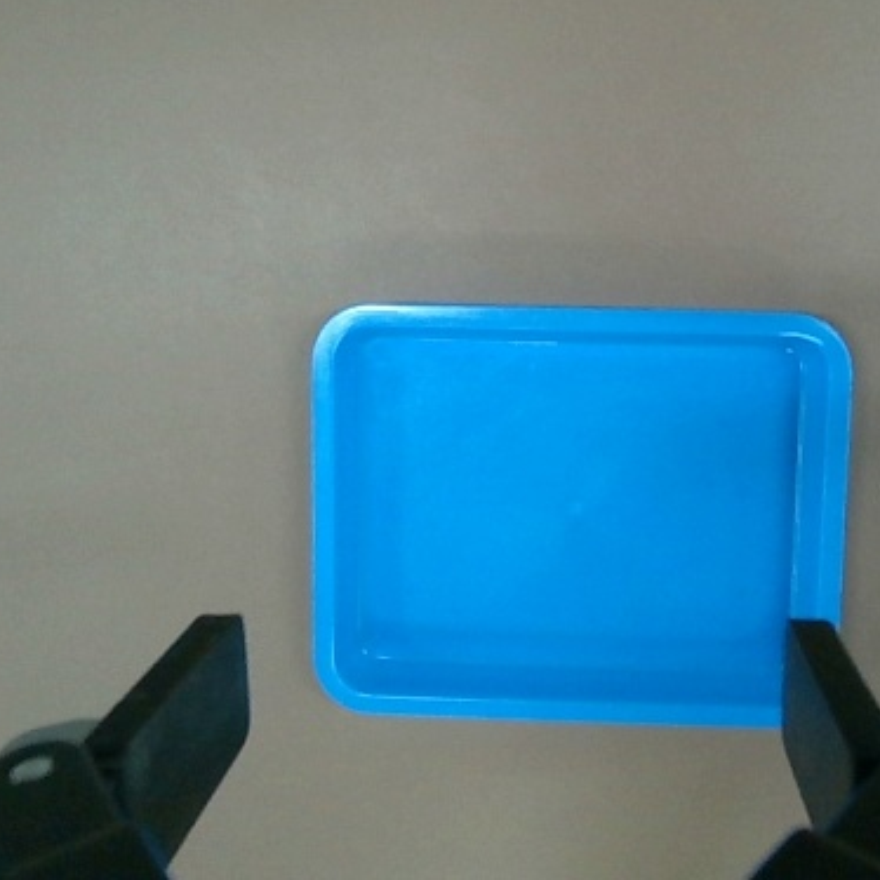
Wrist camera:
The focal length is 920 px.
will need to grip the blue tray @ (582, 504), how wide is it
~33.1 cm
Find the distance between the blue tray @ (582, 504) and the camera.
~59.7 cm
